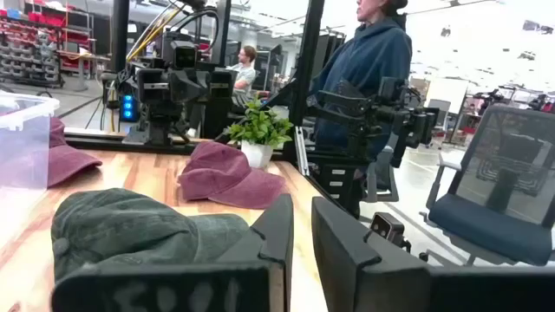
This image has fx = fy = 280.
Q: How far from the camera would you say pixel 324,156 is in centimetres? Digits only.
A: 91.9
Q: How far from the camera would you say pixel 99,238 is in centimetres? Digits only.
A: 30.5
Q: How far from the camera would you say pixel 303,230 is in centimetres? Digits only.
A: 50.9
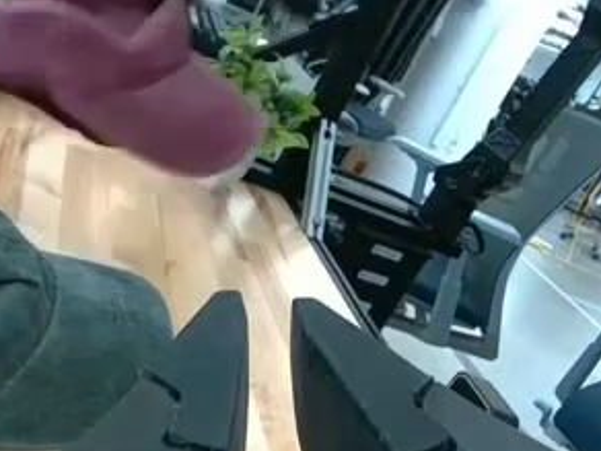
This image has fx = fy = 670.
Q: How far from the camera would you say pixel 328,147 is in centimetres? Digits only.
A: 83.2
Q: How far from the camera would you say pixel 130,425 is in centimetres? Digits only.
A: 6.3
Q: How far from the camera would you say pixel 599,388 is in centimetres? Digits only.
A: 206.2
